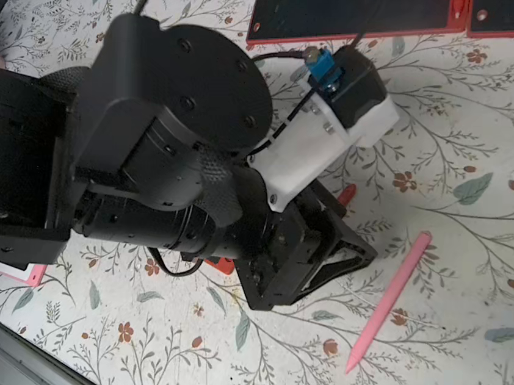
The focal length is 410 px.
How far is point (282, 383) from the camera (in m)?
0.328
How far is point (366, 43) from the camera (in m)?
0.410
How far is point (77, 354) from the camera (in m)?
0.415
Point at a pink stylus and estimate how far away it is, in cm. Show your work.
Pixel: (401, 279)
Edges: (346, 371), (428, 232)
Apparent size = sqrt((428 - 346)^2 + (371 - 232)^2) = 161 px
Physical size ≈ 11.9 cm
Depth = focal length * physical size / apparent size = 410 * 11.9 / 161 = 30.3 cm
